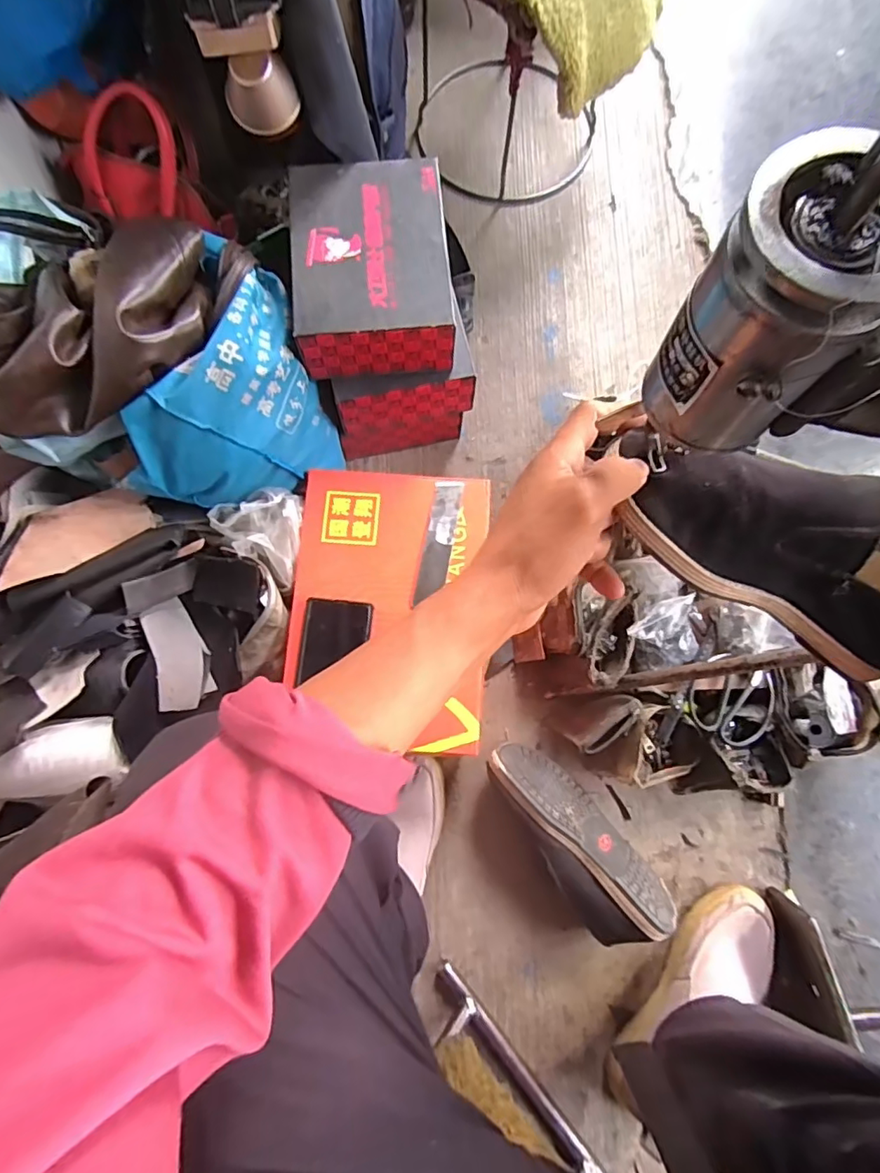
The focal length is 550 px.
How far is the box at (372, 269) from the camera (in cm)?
62.8
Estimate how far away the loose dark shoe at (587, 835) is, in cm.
65.3
